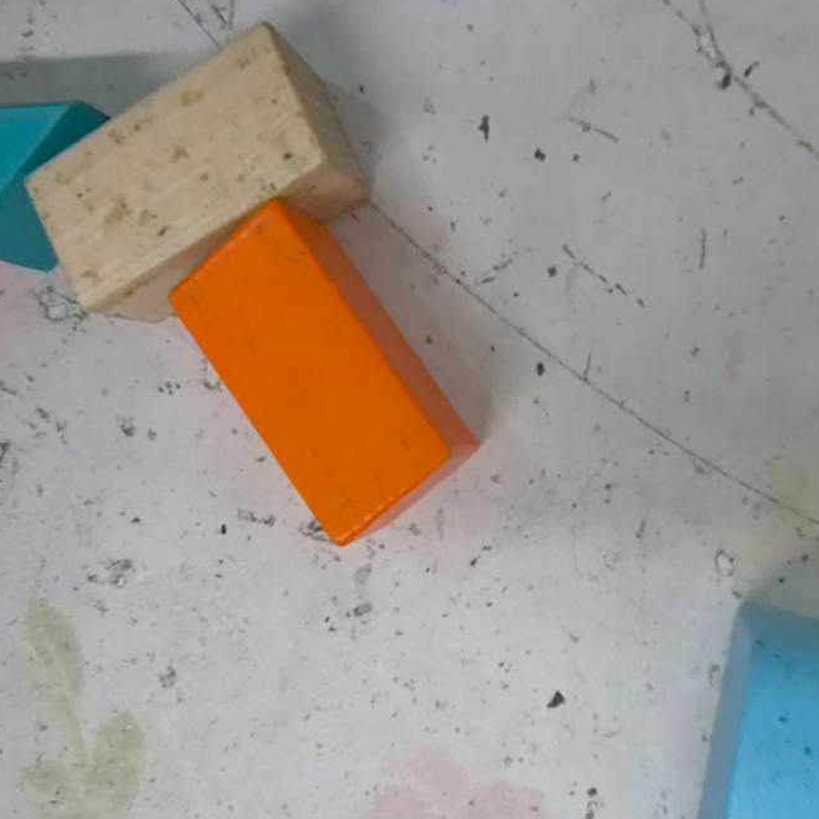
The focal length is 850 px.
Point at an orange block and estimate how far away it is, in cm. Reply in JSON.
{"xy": [347, 407], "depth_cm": 16.4}
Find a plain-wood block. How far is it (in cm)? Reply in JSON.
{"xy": [237, 139], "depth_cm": 16.7}
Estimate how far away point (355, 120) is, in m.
0.193
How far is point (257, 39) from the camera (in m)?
0.166
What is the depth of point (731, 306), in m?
0.182
